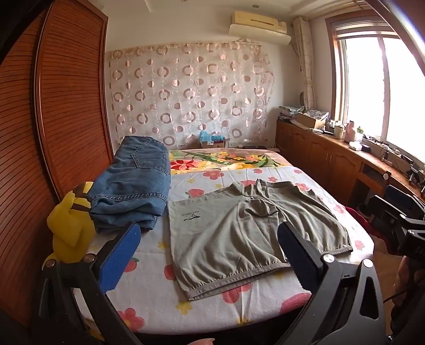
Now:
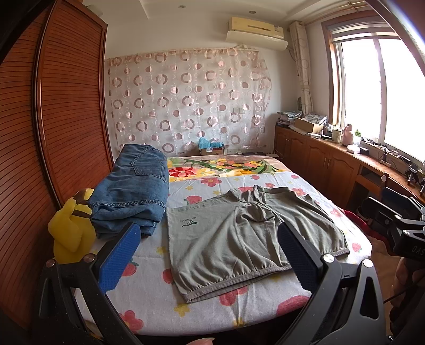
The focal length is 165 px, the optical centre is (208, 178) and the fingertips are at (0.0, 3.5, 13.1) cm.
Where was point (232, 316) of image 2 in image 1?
[236, 314]
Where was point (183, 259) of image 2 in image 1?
[186, 255]
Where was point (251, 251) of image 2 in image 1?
[255, 246]
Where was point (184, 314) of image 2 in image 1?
[186, 312]
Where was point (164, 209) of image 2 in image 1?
[165, 203]
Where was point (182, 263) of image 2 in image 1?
[184, 258]
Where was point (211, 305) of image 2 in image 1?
[214, 302]
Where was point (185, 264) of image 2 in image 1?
[187, 260]
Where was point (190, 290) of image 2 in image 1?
[193, 287]
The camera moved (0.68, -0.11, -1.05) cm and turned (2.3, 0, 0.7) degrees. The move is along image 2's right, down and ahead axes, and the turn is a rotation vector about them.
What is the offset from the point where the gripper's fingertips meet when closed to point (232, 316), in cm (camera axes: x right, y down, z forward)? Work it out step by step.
Match in image 1: (236, 314)
Lens distortion: too large to triangulate
Depth ~ 17.9 cm
Right of the camera ~ 3.6 cm
Down from the camera ~ 20.7 cm
Offset = (right, down, depth) - fingertips = (3.6, 20.7, 17.9) - (0.0, 3.5, 13.1) = (3.6, 17.2, 4.8) cm
Between the fingers? no
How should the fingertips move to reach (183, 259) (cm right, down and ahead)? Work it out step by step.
Match in image 1: (186, 255)
Lens distortion: small
Corrected for the turn = (186, 255) rotated by (-2.3, 0, -0.7) degrees = (187, 263)
Shift in x = 187 - 183 = 4 px, too small to triangulate
Depth ~ 27.7 cm
Right of the camera ~ -4.6 cm
Down from the camera ~ 15.2 cm
Offset = (right, down, depth) - fingertips = (-4.6, 15.2, 27.7) - (0.0, 3.5, 13.1) = (-4.6, 11.7, 14.6) cm
Between the fingers? no
